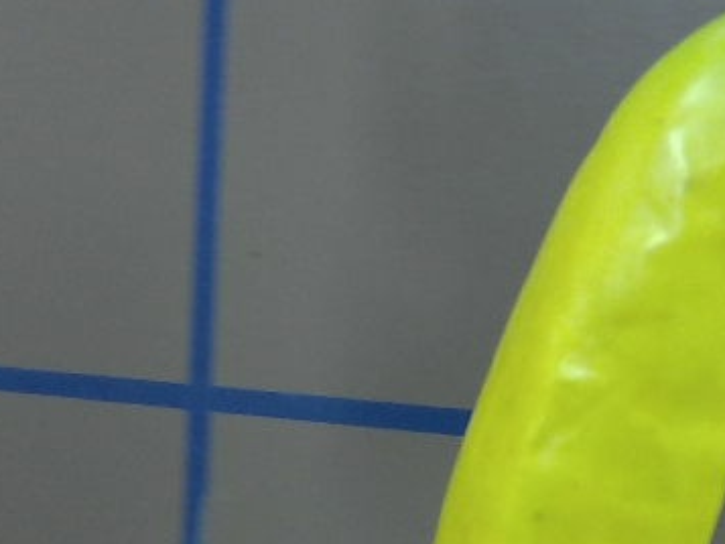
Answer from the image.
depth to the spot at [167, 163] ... 381mm.
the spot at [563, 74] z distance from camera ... 339mm.
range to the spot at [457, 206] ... 348mm.
